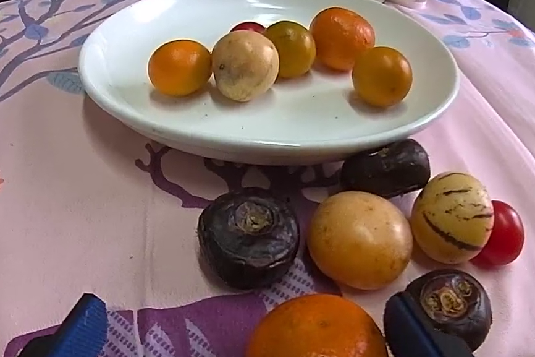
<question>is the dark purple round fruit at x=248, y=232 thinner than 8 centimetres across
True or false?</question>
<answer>True</answer>
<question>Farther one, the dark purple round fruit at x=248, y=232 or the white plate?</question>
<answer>The white plate</answer>
